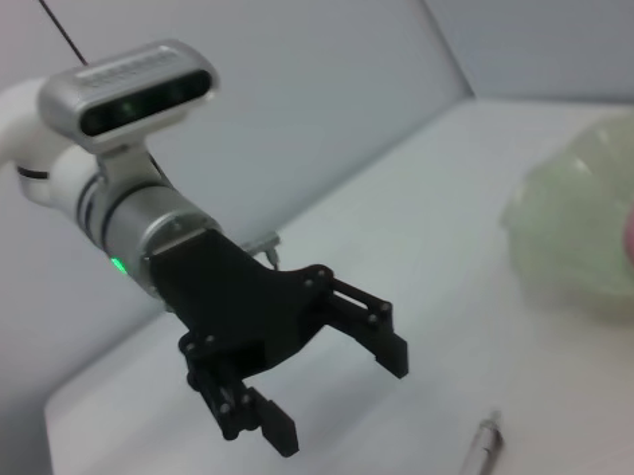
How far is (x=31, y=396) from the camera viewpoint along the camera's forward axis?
0.881 meters

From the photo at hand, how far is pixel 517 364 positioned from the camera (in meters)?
0.507

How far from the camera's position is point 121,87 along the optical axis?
43.1 cm

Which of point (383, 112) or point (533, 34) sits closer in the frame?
point (533, 34)

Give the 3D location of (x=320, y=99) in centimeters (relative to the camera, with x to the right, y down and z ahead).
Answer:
(0.4, -15.8, 93.1)

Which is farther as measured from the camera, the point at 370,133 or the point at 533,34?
the point at 370,133

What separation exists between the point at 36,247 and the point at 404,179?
392mm

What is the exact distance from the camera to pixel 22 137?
0.545m

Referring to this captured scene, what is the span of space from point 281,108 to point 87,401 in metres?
0.377

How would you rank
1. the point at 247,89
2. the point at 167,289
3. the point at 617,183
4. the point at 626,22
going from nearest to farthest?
1. the point at 167,289
2. the point at 617,183
3. the point at 626,22
4. the point at 247,89

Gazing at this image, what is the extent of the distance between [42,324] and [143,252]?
17.94 inches

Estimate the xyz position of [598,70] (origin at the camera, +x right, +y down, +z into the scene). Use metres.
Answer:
(0.258, -0.153, 0.747)

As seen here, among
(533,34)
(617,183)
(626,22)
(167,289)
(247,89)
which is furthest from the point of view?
(247,89)

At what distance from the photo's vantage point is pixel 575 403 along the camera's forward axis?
0.455 metres

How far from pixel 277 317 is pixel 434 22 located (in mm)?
613

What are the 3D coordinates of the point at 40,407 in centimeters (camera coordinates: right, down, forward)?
(-29.8, 18.3, 88.8)

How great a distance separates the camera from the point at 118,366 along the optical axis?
83.3 cm

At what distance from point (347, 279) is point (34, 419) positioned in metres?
0.400

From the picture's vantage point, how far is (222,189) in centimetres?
92.4

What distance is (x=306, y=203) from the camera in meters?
0.964

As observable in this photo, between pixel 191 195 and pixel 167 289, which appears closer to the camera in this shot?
pixel 167 289

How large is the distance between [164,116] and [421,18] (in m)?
0.567

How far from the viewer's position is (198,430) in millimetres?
645
